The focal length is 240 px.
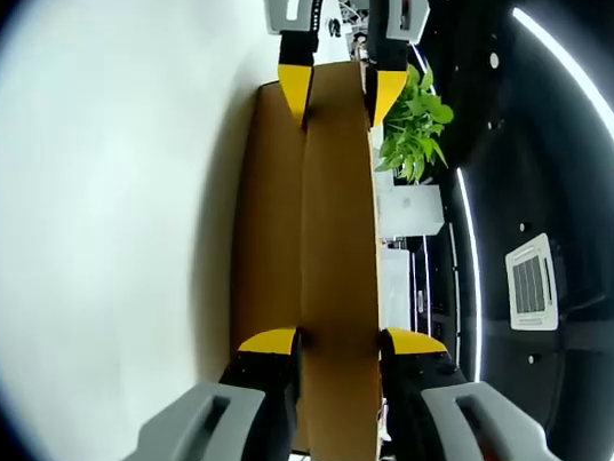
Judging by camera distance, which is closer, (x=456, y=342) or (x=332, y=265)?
(x=332, y=265)

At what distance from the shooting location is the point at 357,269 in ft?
0.370

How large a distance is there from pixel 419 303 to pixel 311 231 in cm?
606.9

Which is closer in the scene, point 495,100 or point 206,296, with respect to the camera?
point 206,296

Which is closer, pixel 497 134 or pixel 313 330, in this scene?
pixel 313 330

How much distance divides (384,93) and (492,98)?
141.05 inches

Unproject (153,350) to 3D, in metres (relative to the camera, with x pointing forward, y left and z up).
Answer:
(0.087, 0.075, -0.057)

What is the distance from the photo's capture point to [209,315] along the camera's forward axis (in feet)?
0.438

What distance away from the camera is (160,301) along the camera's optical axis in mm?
99

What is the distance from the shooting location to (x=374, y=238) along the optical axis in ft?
0.374

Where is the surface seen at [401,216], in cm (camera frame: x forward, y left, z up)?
(539.2, -223.6, 31.8)

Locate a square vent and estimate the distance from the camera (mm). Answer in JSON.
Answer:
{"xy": [532, 280], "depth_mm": 1616}

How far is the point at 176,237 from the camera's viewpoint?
0.114 m

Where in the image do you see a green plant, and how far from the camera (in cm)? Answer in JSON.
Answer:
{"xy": [412, 132], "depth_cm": 58.1}

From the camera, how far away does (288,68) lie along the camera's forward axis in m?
0.121

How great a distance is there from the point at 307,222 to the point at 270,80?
7.31 inches

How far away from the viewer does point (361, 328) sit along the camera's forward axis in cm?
10.5

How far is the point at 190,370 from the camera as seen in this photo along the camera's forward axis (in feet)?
0.352

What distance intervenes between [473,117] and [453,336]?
4.232m
